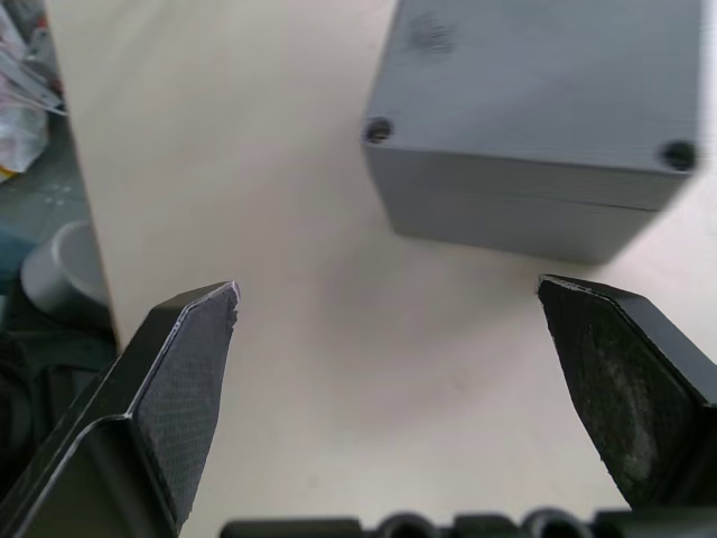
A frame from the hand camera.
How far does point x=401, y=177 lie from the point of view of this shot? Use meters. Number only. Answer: 0.123
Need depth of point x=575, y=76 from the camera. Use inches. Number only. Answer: 3.9
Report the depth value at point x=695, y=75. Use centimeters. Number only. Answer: 9.2
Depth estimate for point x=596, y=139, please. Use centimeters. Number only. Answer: 9.3
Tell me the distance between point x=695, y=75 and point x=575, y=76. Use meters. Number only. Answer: 0.023
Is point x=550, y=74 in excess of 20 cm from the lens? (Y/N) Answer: N.
